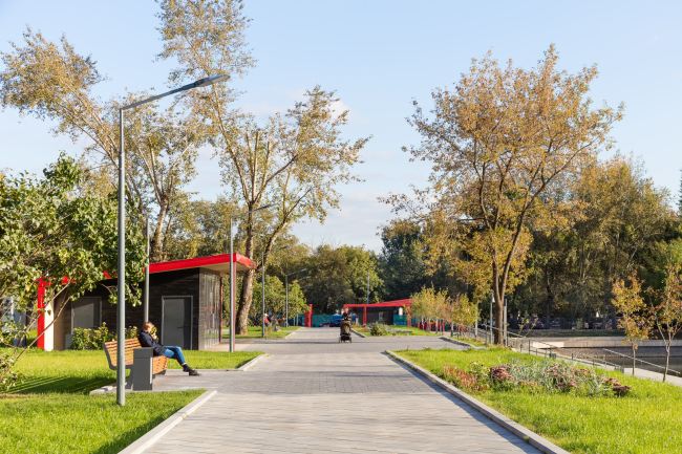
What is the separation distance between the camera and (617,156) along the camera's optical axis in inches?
2146

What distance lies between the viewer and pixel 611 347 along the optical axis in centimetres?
4512

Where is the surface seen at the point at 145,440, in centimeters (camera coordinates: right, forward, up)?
(-222, 793, -243)

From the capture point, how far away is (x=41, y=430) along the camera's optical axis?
8.99m

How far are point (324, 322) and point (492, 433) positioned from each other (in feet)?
226

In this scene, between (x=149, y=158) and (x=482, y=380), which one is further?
(x=149, y=158)

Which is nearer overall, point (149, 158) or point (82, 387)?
point (82, 387)

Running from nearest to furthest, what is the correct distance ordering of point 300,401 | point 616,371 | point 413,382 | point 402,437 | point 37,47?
point 402,437 → point 300,401 → point 413,382 → point 616,371 → point 37,47

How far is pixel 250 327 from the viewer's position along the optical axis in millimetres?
57719

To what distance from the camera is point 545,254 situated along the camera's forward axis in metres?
55.9

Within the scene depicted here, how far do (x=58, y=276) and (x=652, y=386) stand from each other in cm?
1276

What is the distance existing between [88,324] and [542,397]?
21900 mm

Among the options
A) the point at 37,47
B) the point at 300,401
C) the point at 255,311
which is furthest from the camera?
the point at 255,311

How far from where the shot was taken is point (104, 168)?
118ft

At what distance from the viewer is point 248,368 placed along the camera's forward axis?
18.7 metres

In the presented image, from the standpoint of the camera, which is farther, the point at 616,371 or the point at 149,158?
the point at 149,158

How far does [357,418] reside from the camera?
9.96 meters

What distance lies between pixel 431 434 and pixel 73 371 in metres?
11.4

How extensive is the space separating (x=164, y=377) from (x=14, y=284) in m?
4.64

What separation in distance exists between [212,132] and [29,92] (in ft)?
29.3

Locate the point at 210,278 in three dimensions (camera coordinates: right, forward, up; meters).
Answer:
(-5.96, 31.89, -2.34)

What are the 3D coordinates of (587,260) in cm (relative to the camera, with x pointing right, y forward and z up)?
(1971, 5603, -269)

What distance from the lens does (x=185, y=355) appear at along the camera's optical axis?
23.1m
